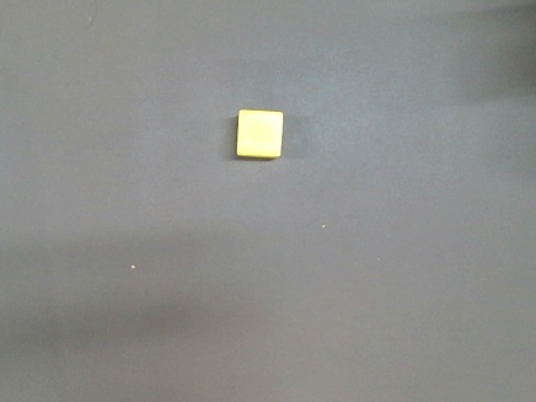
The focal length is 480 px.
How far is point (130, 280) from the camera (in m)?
0.612
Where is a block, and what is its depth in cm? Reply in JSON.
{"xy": [260, 134], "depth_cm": 53.8}
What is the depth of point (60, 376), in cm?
63.7
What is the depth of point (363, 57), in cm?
55.7
